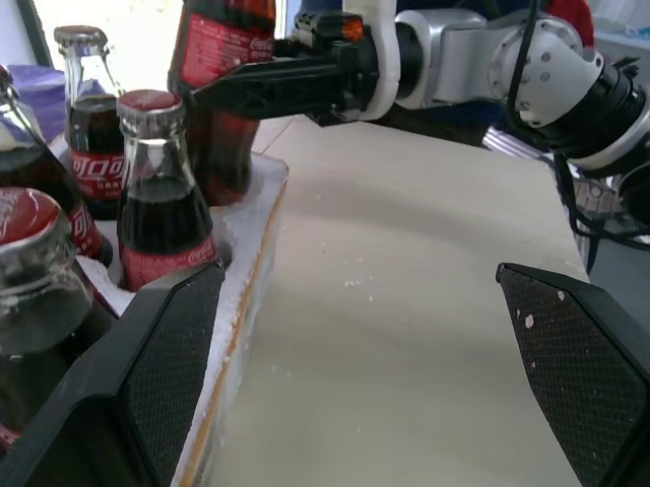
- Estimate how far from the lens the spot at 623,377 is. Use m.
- 0.061 metres
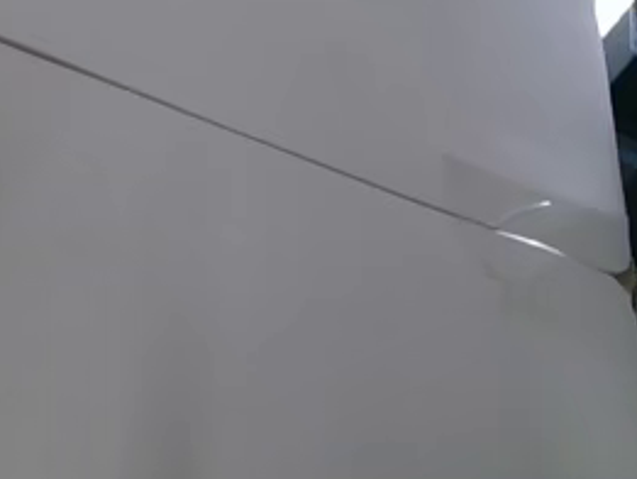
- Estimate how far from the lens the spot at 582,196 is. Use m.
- 0.376 metres
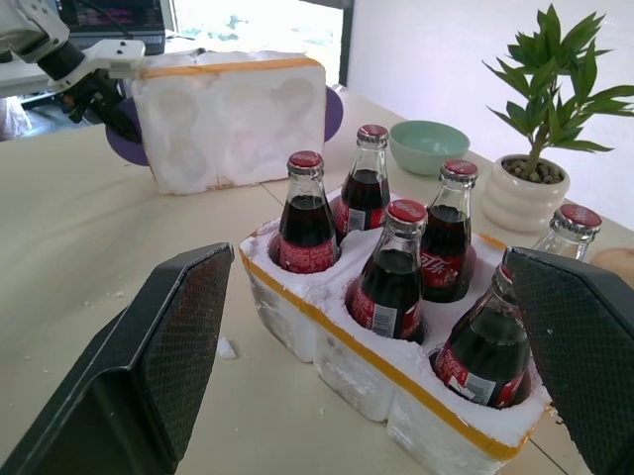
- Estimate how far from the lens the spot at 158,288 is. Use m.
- 0.070 metres
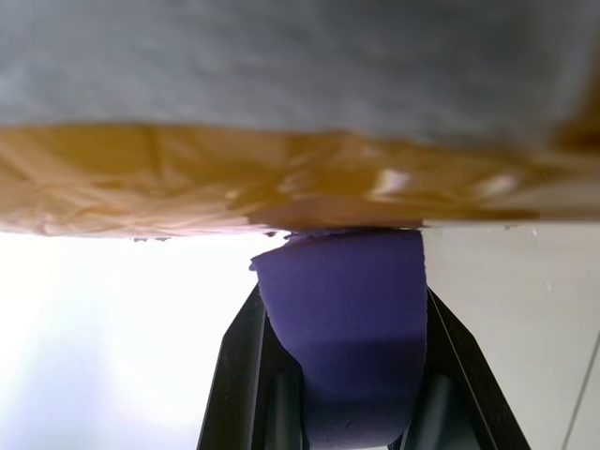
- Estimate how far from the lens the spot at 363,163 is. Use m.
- 0.052 metres
